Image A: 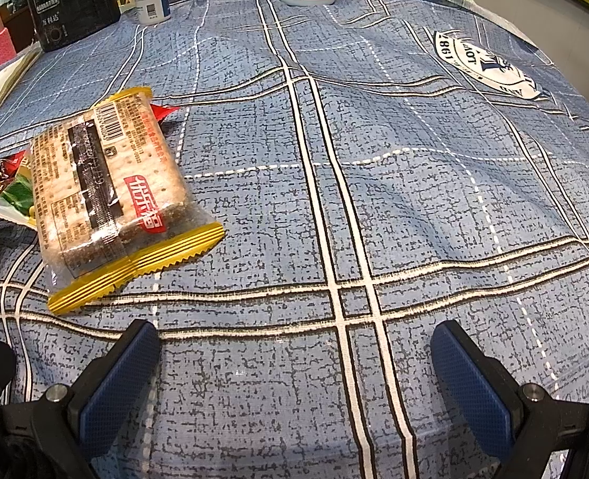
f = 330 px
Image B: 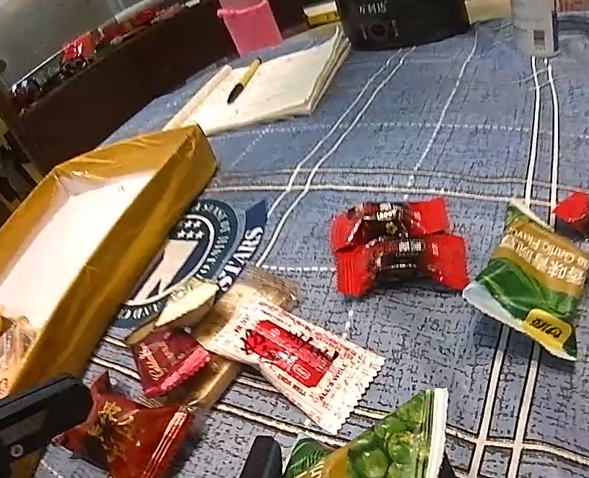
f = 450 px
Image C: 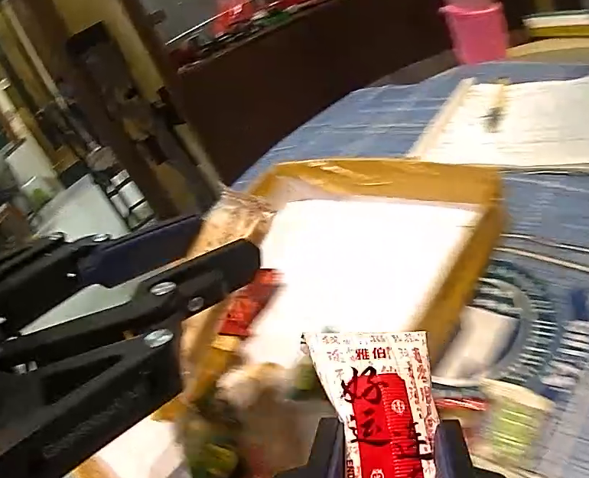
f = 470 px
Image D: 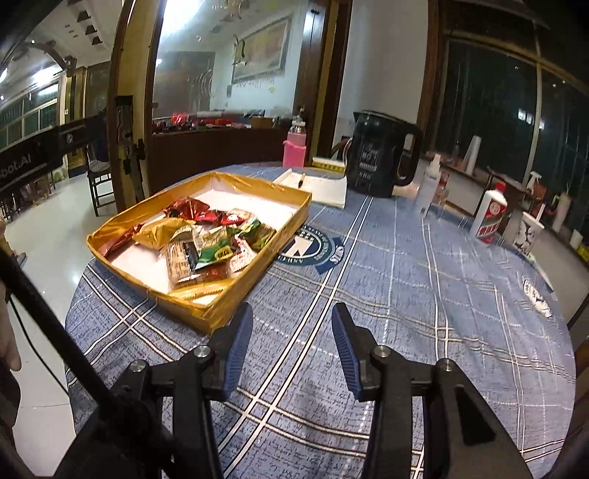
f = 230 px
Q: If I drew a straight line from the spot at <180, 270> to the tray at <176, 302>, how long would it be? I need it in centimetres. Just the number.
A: 6.5
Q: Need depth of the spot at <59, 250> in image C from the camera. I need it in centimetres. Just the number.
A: 18.2
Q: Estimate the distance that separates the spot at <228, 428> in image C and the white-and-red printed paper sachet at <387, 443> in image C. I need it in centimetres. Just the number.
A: 12.5
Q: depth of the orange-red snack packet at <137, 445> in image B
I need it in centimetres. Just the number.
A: 16.5
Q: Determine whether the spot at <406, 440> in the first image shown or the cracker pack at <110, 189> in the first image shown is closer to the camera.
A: spot at <406, 440> in the first image shown
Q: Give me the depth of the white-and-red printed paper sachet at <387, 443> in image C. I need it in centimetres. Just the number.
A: 10.7
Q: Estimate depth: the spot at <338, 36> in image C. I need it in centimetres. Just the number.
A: 133.4
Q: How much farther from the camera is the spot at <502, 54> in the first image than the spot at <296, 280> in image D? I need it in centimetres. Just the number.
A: 5.2
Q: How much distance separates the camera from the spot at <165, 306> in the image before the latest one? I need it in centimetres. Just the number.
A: 14.1
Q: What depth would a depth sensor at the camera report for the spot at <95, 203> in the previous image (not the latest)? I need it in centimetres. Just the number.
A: 377.4
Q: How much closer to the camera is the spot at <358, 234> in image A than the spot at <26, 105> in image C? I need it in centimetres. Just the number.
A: 439.6
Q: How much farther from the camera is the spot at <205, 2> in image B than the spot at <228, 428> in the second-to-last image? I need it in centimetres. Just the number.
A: 113.4
